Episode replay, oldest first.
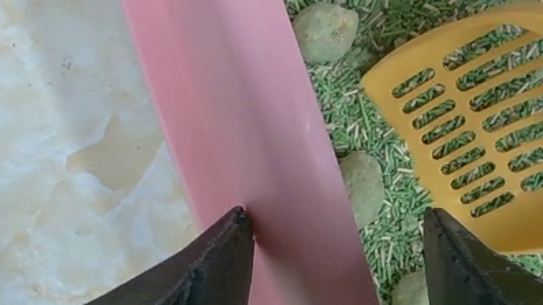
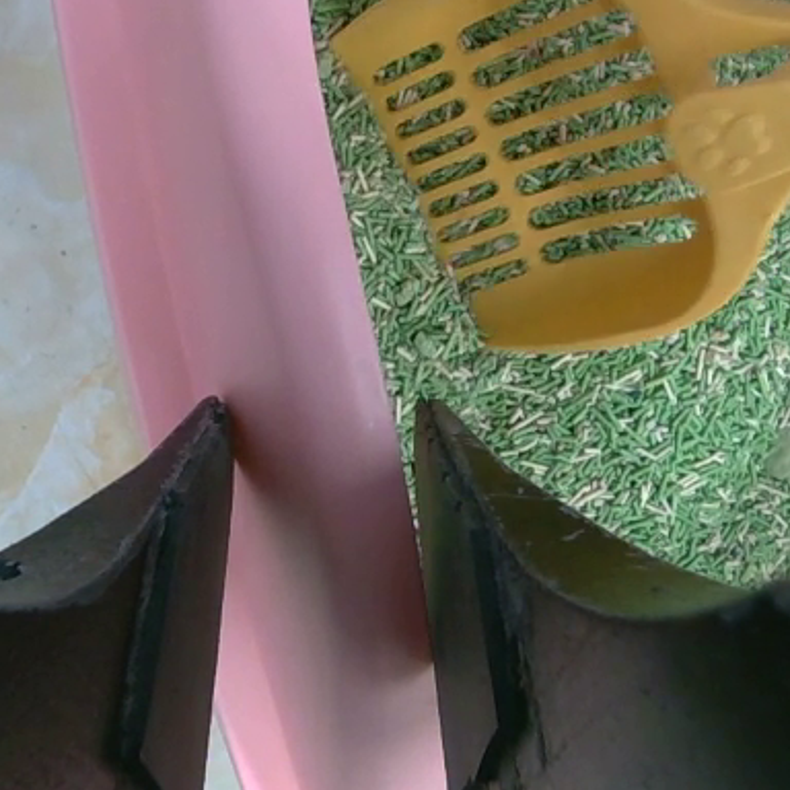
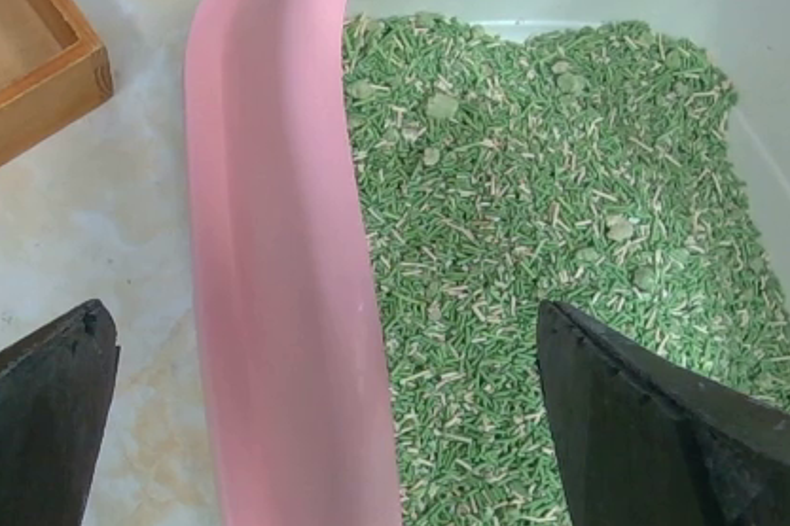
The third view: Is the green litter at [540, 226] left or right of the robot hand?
right
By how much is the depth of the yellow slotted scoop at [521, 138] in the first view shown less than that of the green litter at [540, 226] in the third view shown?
6.1 cm
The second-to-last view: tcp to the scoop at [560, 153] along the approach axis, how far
10.2 cm
